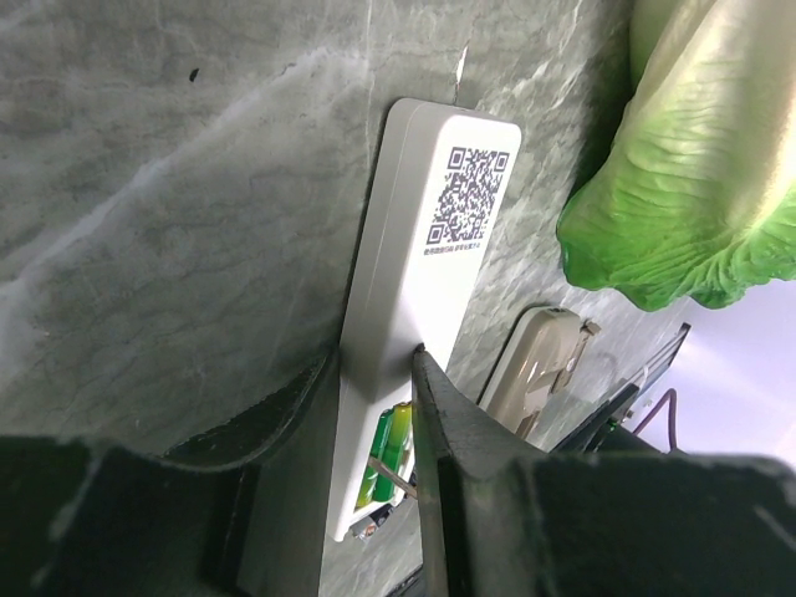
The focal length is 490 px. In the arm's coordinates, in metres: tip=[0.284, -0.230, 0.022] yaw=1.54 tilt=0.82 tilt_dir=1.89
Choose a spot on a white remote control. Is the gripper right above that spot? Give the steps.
White remote control: pixel (423, 274)
Spot straight below the gripper: (377, 359)
Gap right in the image: about 0.010 m
Gap up in the image: about 0.030 m
Image right, in the arm's axes = (cos(yaw), sin(yaw)) = (cos(1.54), sin(1.54)) = (0.031, 1.000)
Image up, in the arm's axes = (-sin(yaw), cos(yaw)) = (-1.000, 0.031)
Move = gap right * image right + gap up * image up = 0.010 * (0.031, 1.000) + 0.030 * (-1.000, 0.031) = (-0.030, 0.011) m
New position = tip + move = (0.284, -0.230) + (-0.030, 0.011) = (0.254, -0.219) m
Length of the move = sqrt((-0.030)^2 + 0.011^2) = 0.032 m
Lined up (within 0.02 m)? 0.032 >= 0.02, so no
